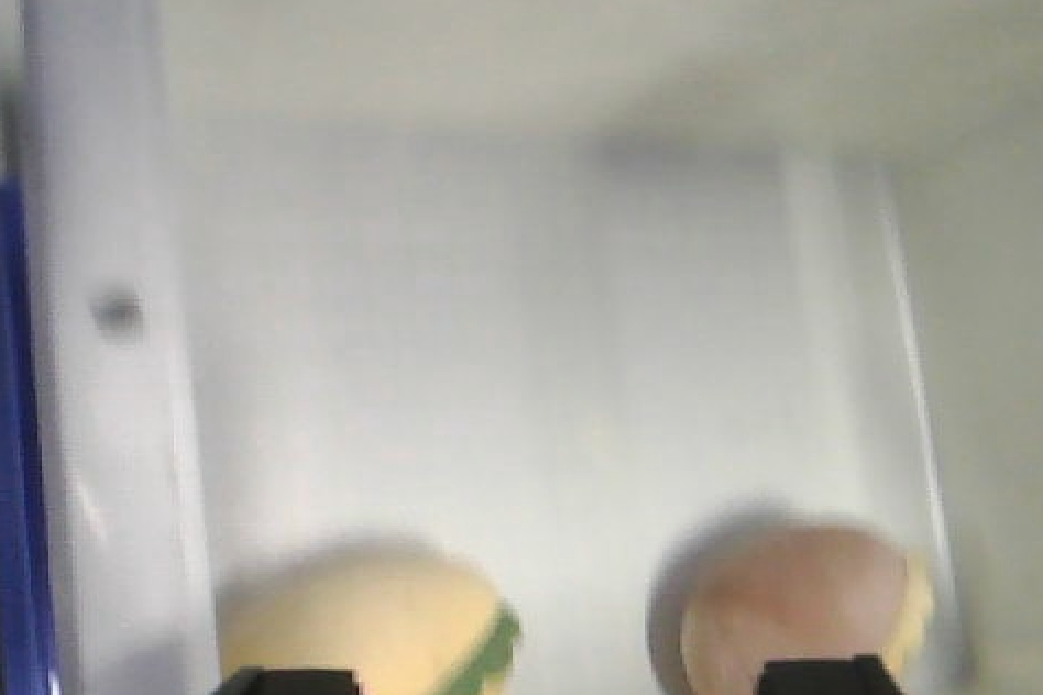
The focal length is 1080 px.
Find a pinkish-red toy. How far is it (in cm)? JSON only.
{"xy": [791, 625], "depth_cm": 38.4}
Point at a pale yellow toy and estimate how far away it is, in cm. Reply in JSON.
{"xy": [383, 663], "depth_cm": 31.5}
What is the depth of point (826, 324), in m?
0.477
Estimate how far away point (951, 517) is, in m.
0.487
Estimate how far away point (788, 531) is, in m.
0.436
